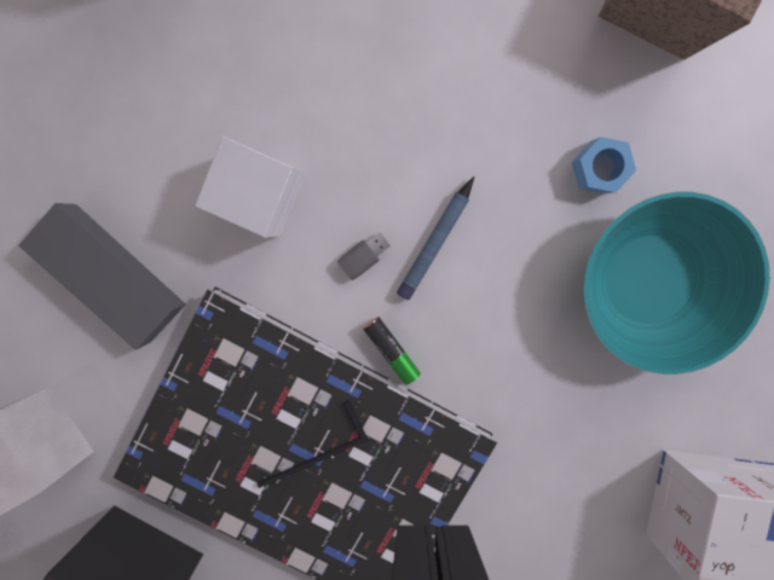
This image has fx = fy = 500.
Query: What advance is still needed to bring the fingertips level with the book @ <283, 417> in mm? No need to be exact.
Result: That'd be 223 mm.
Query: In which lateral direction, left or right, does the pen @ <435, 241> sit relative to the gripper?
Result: For the pen @ <435, 241>, it's right.
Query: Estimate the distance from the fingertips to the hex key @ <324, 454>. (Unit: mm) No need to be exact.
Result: Looks like 243 mm.
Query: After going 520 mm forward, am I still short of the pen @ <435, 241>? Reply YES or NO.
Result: NO
